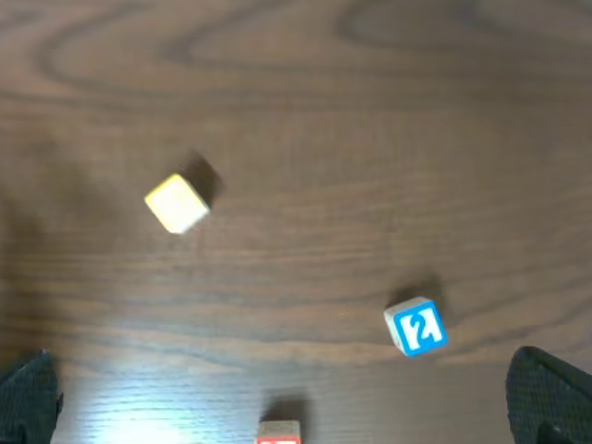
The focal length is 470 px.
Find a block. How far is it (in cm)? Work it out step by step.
Location: (413, 316)
Edges: (407, 302), (426, 353)
Size in pixels = sqrt((426 - 407)^2 + (353 - 302)^2) = 54 px
Physical size ≈ 3.5 cm
Distance = focal length * physical size / size in pixels = 470 * 3.5 / 54 = 30.5 cm
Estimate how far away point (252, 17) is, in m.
0.367
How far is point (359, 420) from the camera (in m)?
0.336
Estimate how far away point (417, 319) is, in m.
0.311
